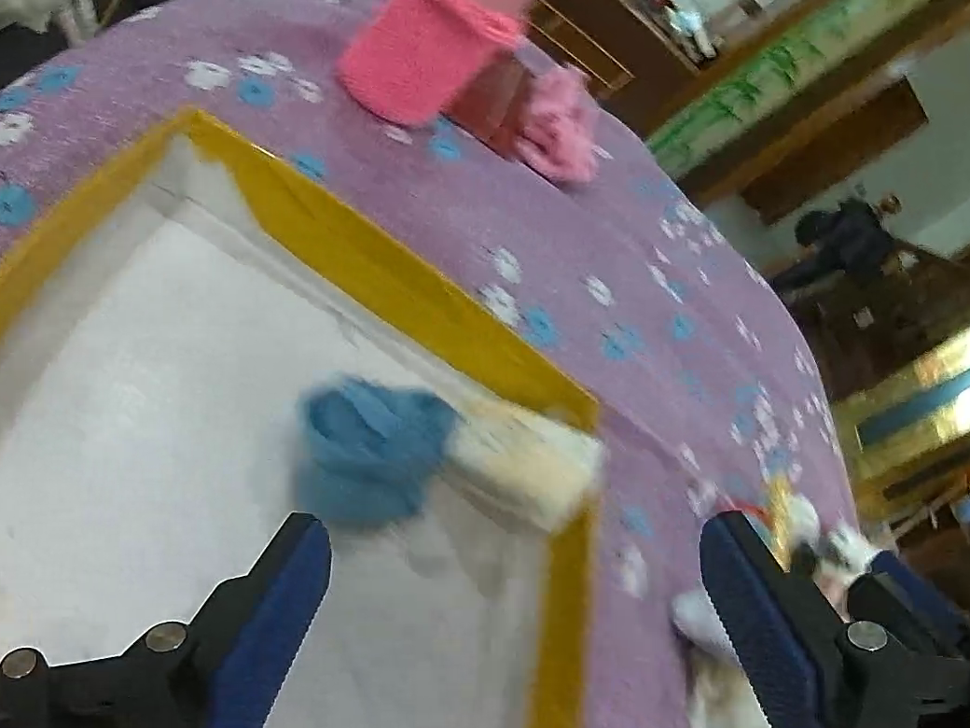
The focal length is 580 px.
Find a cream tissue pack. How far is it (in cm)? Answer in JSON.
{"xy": [526, 470], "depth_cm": 22.7}
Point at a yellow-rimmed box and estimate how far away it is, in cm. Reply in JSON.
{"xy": [358, 237], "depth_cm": 22.6}
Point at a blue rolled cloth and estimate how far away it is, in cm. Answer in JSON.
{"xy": [367, 466], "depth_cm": 18.3}
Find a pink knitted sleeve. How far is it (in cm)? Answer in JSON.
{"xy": [437, 46], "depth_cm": 30.3}
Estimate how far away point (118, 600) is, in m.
0.130
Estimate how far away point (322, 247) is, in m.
0.229
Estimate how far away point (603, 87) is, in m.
1.122
